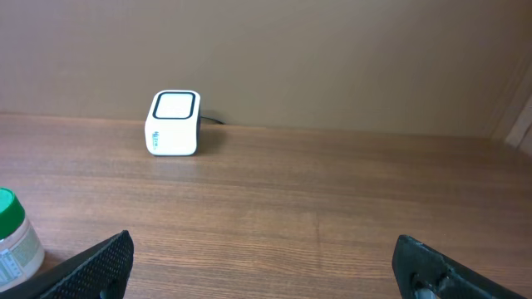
The physical width of the white scanner comes out to 9.4 cm.
Of the white scanner and the jar, the more remote from the camera is the white scanner.
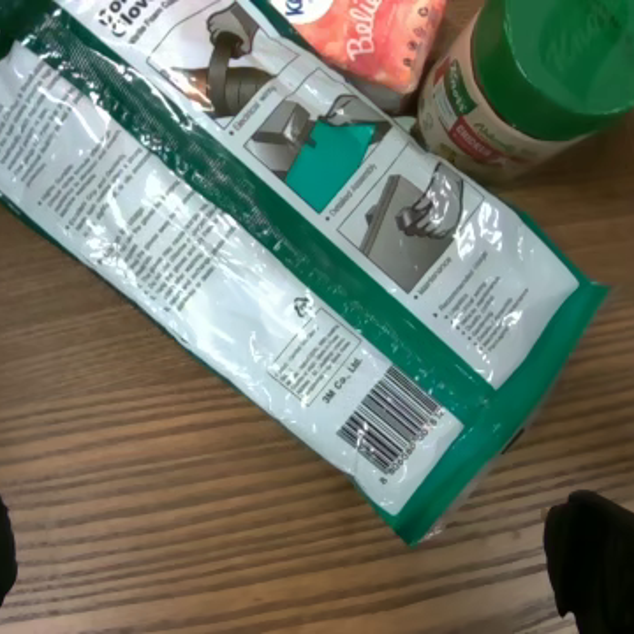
The physical width of the black barcode seen at [390, 423] comes out to 3.6 cm.
